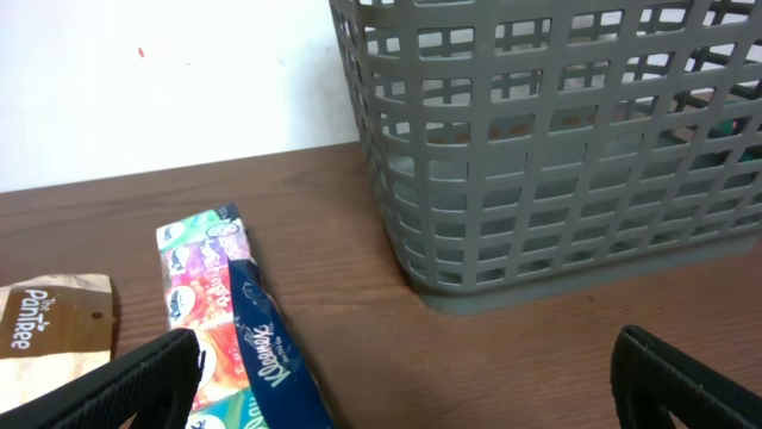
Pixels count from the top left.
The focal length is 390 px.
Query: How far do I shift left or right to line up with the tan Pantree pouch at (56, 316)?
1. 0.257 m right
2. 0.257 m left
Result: 2. 0.257 m left
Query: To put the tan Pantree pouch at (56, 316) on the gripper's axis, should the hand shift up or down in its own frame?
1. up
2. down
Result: 2. down
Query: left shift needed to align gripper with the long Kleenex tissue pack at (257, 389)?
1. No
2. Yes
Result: 2. Yes
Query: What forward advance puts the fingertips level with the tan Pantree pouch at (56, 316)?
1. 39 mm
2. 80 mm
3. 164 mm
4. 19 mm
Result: 3. 164 mm
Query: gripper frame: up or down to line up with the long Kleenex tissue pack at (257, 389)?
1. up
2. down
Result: 2. down
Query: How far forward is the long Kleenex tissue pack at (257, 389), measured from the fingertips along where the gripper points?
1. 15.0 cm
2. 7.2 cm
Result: 2. 7.2 cm
